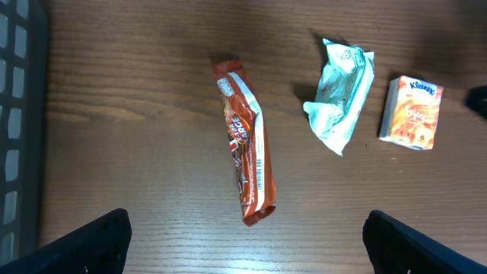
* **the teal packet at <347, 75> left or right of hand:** right
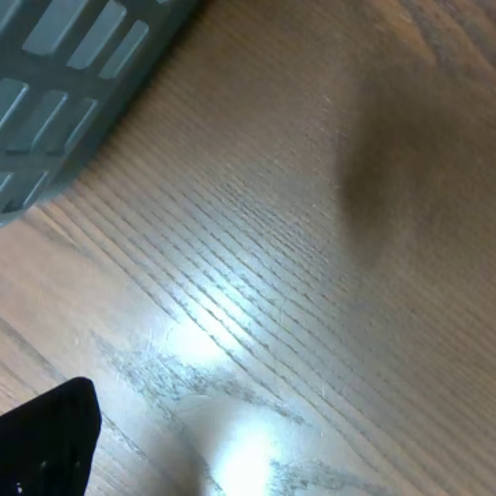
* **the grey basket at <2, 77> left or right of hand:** left
